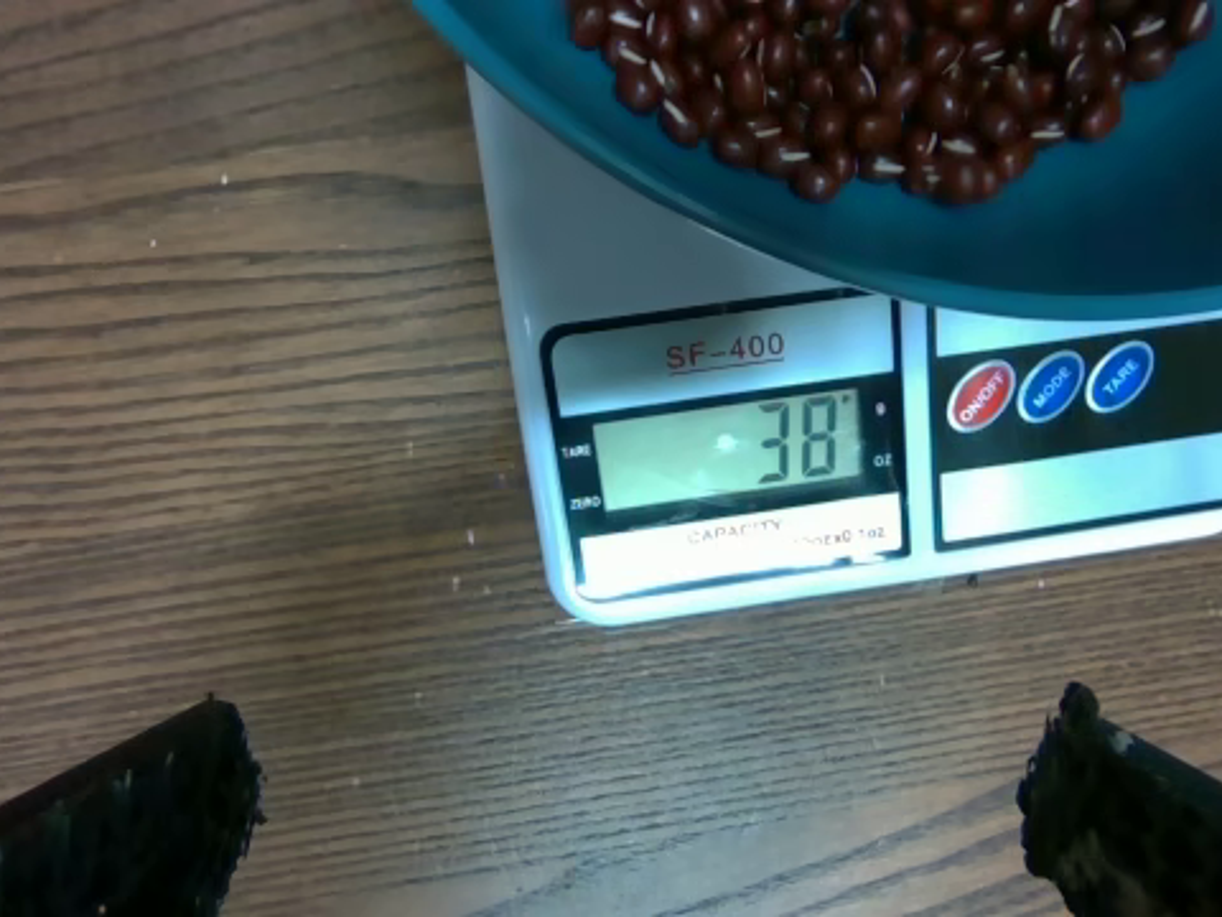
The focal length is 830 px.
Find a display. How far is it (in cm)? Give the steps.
Position in the image: (772, 444)
Edge pixels: (600, 469), (859, 432)
Span in pixels = √((859 - 600)² + (469 - 432)²) = 262 px
Real span ≈ 5.2 cm
Depth = focal length × real span / span in pixels = 830 × 5.2 / 262 = 16.5 cm
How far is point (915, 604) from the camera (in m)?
0.188
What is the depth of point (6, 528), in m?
0.172
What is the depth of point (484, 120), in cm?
14.8
